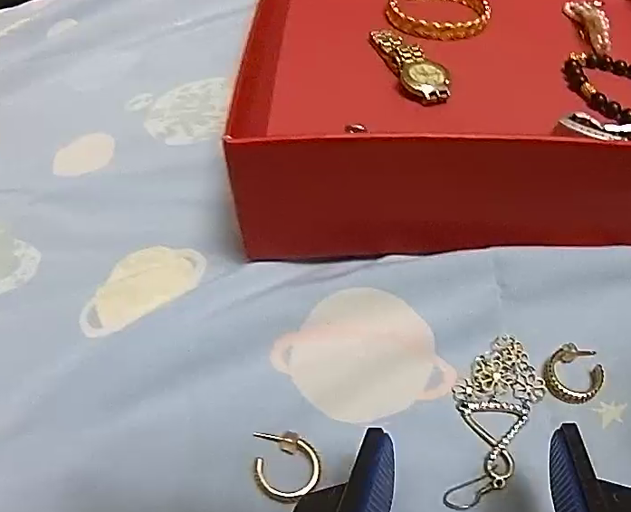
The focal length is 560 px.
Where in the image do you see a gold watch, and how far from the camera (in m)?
(414, 66), 0.235 m

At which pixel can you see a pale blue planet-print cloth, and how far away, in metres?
[20, 288], 0.180 metres

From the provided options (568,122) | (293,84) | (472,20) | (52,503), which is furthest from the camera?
(472,20)

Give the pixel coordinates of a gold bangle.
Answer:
[438, 9]

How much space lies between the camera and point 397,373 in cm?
15.0

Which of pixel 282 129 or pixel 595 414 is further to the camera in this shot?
pixel 282 129

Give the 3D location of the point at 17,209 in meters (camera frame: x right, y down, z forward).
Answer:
(-0.124, -0.021, 0.206)

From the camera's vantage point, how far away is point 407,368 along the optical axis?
150 mm

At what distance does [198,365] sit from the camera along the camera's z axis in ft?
0.513

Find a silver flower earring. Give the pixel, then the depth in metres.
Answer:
(495, 401), 0.143 metres

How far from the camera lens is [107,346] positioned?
16.2 centimetres

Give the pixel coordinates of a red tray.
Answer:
[527, 206]

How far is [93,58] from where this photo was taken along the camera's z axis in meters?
0.276

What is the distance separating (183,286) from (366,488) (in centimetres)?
10.1

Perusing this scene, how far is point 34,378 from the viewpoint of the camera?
0.514ft

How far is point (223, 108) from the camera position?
0.235 meters

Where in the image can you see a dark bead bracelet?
(626, 89)

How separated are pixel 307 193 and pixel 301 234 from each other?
1.7cm

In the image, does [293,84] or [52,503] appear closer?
[52,503]

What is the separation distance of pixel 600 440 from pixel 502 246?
69 millimetres

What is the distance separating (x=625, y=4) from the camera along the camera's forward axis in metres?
0.312

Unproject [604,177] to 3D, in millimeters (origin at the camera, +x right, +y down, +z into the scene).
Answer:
(83, -24, 147)

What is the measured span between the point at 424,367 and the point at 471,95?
13.8 cm
